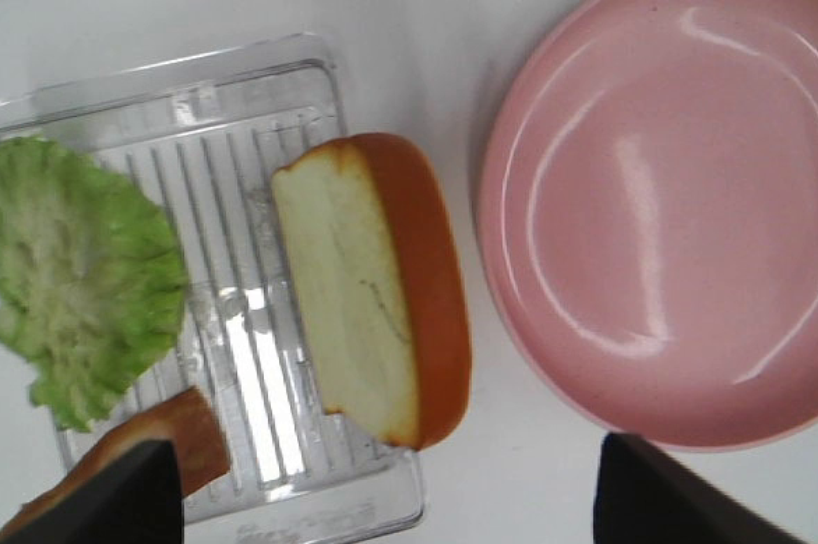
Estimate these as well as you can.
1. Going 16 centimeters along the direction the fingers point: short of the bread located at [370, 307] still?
nope
